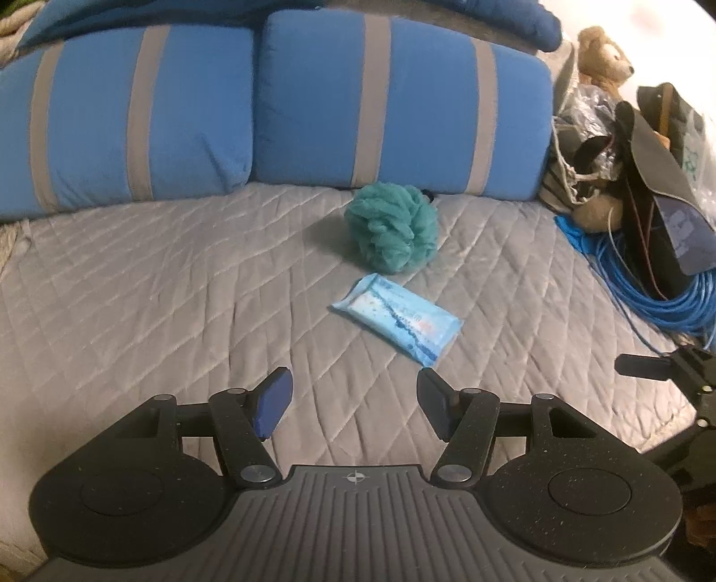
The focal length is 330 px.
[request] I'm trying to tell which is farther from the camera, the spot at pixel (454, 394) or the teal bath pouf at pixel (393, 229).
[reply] The teal bath pouf at pixel (393, 229) is deeper.
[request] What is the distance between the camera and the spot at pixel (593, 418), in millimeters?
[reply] Roughly 284mm from the viewpoint.
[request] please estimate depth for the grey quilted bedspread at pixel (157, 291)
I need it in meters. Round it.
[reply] That's 0.34m.
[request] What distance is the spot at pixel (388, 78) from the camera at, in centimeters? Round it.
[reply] Around 46cm.
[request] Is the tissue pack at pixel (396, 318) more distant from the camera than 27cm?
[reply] yes
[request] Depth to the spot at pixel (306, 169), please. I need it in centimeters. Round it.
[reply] The depth is 53cm.
